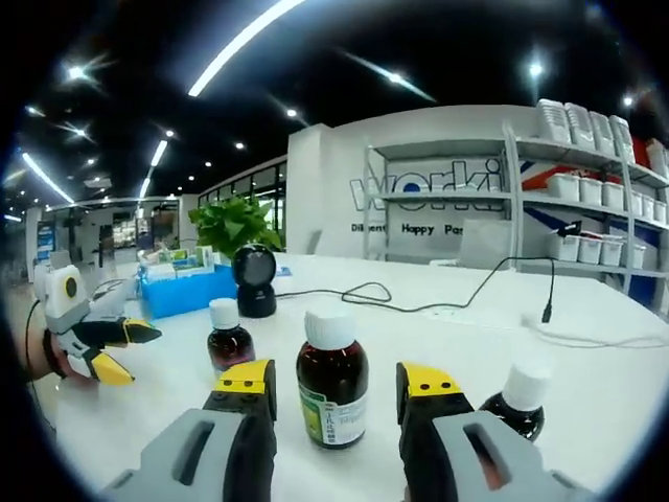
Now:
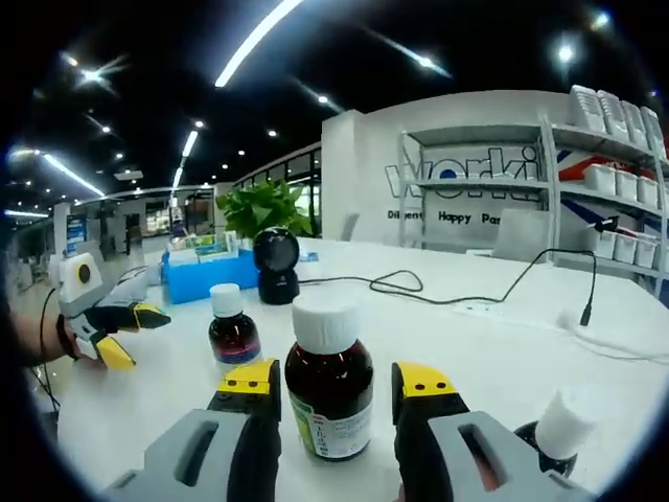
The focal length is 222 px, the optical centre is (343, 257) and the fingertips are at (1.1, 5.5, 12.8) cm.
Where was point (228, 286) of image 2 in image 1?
[225, 300]
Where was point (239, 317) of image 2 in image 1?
[237, 329]
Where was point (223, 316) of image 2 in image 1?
[222, 328]
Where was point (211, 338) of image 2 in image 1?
[211, 349]
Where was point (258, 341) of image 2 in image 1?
[254, 350]
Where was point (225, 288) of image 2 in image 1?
[223, 302]
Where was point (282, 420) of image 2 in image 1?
[277, 420]
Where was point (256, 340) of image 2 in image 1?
[253, 349]
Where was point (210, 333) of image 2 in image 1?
[209, 345]
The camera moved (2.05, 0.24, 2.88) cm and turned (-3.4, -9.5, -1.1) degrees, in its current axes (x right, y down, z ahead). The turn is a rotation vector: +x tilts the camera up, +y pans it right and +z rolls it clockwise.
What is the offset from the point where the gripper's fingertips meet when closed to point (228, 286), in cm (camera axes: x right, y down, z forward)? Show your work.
Same point in image 1: (225, 300)
Lens distortion: noticeable, but triangulation still works here
With the camera's turn undone = (225, 300) rotated by (3.4, 9.5, 1.1) degrees = (269, 282)
Parallax in x = 269 − 228 = 41 px
Pixels from centre = 269 − 343 = -74 px
Depth = (focal length × move right − pixels from centre × move ahead) ÷ parallax = (222 × 2.05 − (-74) × 2.88) ÷ 41 = (455.1 − (-213.12)) ÷ 41 = 668.22 ÷ 41 = 16.3 cm
Right of the camera ≈ -9.4 cm
Down from the camera ≈ 2.3 cm
Offset = (right, down, depth) − fingertips = (-9.4, 2.3, 16.3) − (1.1, 5.5, 12.8) = (-10.5, -3.2, 3.5) cm
Between the fingers? no
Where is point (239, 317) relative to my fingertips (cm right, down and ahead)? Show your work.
Same point in image 1: (237, 329)
Lens distortion: noticeable, but triangulation still works here
With the camera's turn undone = (237, 329) rotated by (3.4, 9.5, 1.1) degrees = (279, 309)
Parallax in x = 279 − 239 = 40 px
Pixels from centre = 279 − 343 = -64 px
Depth = (focal length × move right − pixels from centre × move ahead) ÷ parallax = (222 × 2.05 − (-64) × 2.88) ÷ 40 = (455.1 − (-184.32)) ÷ 40 = 639.42 ÷ 40 = 16.0 cm
Right of the camera ≈ -8.4 cm
Down from the camera ≈ 4.8 cm
Offset = (right, down, depth) − fingertips = (-8.4, 4.8, 16.0) − (1.1, 5.5, 12.8) = (-9.5, -0.7, 3.2) cm
Between the fingers? no
